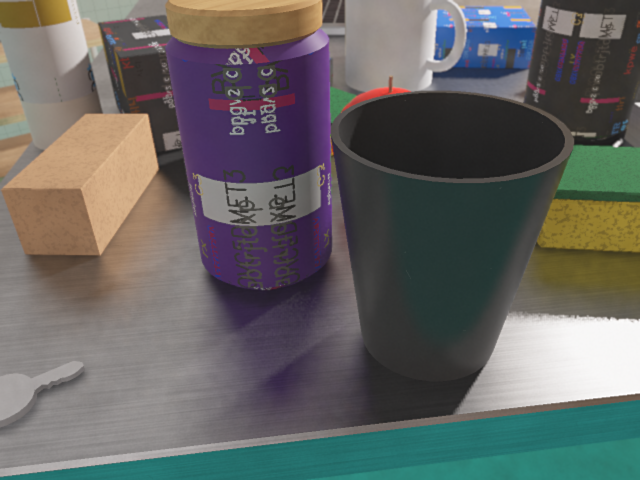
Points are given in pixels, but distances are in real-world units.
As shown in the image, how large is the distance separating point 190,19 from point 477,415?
20.0 centimetres

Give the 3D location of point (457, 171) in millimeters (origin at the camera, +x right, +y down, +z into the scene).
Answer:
(64, -32, 265)

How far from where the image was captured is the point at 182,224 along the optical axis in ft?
1.19

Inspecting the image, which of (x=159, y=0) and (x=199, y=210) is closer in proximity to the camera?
(x=199, y=210)

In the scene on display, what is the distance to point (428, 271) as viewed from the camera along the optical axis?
20.7cm

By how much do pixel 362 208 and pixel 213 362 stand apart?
0.11m

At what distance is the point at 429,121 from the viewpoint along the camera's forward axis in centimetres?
25.8

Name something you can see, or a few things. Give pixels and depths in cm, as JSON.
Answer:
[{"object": "cup", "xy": [442, 231], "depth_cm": 19.4}, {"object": "jar", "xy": [255, 135], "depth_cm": 25.1}]

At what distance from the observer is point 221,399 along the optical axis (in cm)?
24.2

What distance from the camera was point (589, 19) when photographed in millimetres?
406

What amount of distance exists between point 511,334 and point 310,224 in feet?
0.36

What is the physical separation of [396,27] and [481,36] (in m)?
0.13

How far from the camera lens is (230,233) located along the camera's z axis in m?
0.28

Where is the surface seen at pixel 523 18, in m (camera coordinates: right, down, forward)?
(0.226, -0.246, 0.631)

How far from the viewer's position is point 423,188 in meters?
0.18

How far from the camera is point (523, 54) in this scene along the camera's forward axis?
61.2cm

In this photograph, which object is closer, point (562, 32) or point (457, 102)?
point (457, 102)
